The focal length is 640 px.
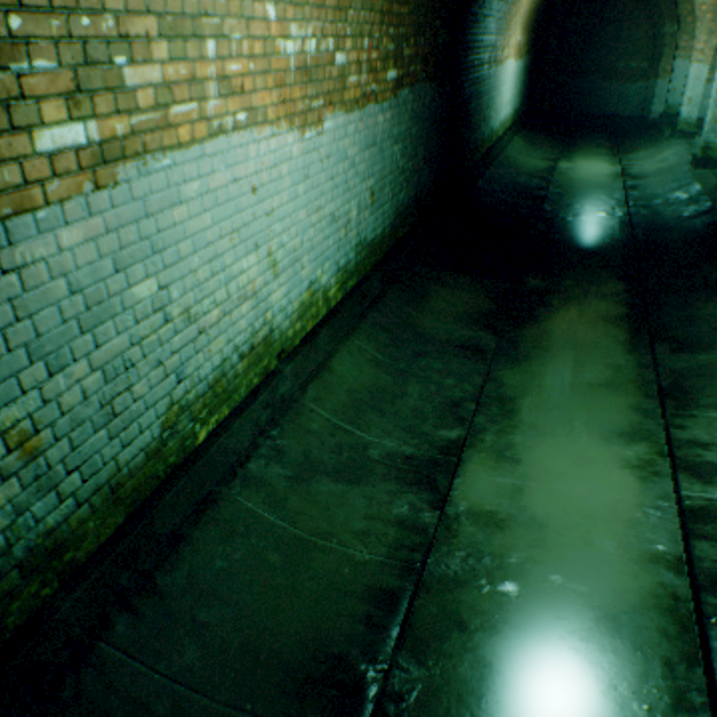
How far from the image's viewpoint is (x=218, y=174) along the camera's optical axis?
4.03 meters

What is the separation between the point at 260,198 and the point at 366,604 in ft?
9.04

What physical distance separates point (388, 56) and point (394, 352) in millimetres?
2963

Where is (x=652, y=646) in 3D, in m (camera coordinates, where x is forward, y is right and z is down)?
(3.30, 1.67, 1.63)

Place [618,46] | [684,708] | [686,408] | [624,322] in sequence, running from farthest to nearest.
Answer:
1. [618,46]
2. [624,322]
3. [686,408]
4. [684,708]

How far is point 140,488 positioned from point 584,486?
3.16m

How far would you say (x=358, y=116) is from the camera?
6.33 meters

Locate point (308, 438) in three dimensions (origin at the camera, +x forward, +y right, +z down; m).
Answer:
(4.76, -0.36, 0.62)

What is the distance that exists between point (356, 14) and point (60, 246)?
13.1ft

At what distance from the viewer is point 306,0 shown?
191 inches

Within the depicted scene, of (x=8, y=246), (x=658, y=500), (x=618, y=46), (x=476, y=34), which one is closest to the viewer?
(x=8, y=246)

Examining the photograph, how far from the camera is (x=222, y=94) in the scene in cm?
397

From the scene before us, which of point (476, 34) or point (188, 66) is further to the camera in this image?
point (476, 34)

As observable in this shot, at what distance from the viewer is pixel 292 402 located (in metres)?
5.02

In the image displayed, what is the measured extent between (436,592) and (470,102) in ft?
34.0

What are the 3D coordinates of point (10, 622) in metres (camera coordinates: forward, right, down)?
(2.69, -1.47, 1.13)

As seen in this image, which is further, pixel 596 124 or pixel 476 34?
pixel 596 124

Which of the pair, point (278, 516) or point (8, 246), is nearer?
point (8, 246)

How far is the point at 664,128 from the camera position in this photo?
20931mm

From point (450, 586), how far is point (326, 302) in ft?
10.0

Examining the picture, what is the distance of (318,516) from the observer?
4.14 meters

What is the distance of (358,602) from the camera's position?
3521mm

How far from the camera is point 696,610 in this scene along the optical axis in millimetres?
3472
